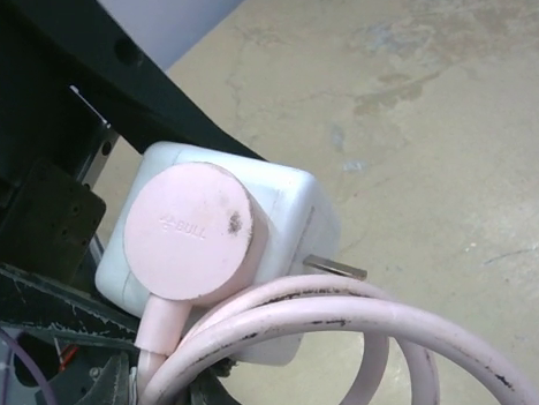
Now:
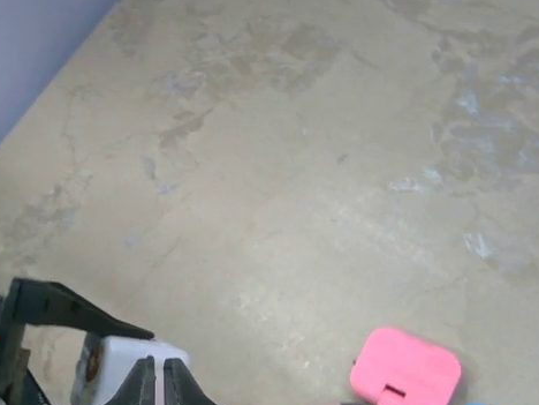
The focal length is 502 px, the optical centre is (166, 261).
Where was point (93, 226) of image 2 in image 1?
hidden
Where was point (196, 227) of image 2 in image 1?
[393, 223]
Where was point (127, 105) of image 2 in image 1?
[315, 57]
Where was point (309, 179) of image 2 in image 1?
out of view
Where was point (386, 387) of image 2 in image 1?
out of view
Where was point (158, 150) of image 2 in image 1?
[351, 117]
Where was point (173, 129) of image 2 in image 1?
[376, 94]
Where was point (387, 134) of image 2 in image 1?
out of view
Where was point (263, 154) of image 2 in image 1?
[511, 142]
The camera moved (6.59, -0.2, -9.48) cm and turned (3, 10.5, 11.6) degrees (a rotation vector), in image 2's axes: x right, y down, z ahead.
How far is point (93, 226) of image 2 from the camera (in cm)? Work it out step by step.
Same point in image 1: hidden, so can't triangulate
Depth by eye ≈ 58.6 cm
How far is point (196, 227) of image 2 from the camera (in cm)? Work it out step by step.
Same point in image 1: (393, 223)
Lens distortion: small
Corrected for the turn = (393, 223) rotated by (-3, -10.5, -11.6) degrees = (281, 218)
Parallax in x = 281 - 196 = 85 px
Pixels from centre = 281 - 166 = 115 px
Depth = (focal length × move right - pixels from centre × move ahead) / parallax = (502 × 6.59 - 115 × (-9.48)) / 85 = (3308.18 - (-1090.2)) / 85 = 4398.38 / 85 = 51.7 cm
